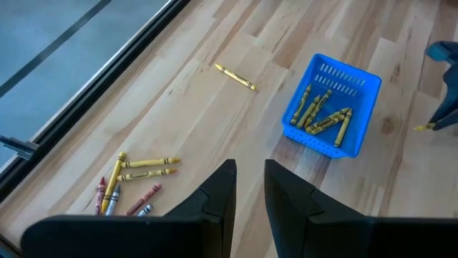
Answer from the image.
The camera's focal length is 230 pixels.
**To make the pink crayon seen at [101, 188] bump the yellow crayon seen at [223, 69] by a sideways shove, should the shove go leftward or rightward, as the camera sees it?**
rightward

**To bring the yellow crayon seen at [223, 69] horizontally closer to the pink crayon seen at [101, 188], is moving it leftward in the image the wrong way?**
no

